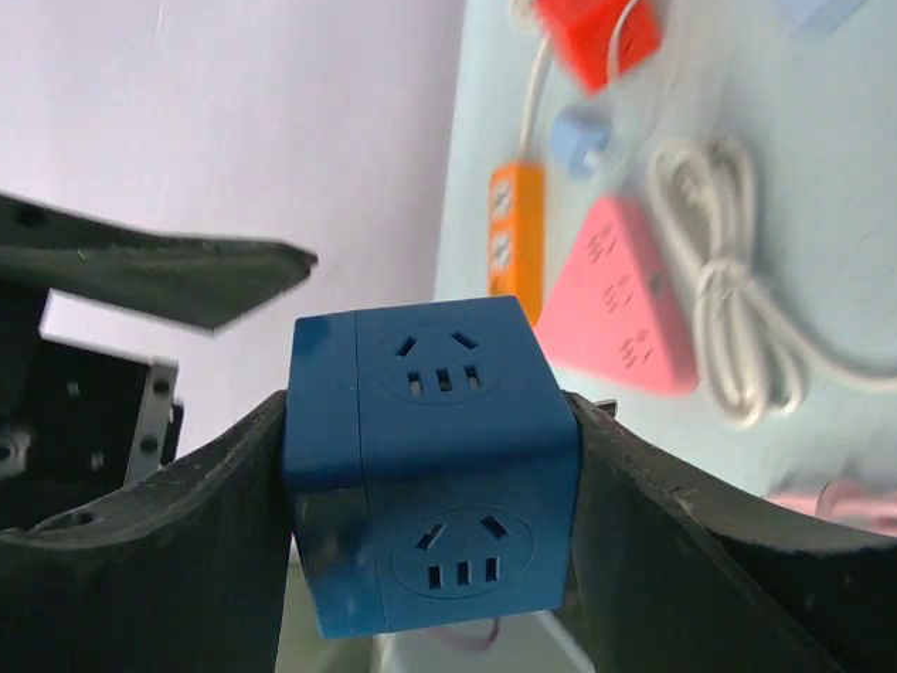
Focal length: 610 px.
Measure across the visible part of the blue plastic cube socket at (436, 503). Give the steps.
True span ≈ 7.6 cm
Edge pixels: (412, 307), (452, 622)
Span in pixels = √((452 − 412)² + (622 − 307)²) = 318 px
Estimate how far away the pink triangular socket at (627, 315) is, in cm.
43.1
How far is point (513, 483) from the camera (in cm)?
12.3
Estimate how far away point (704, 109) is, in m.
0.396
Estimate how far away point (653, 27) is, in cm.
41.9
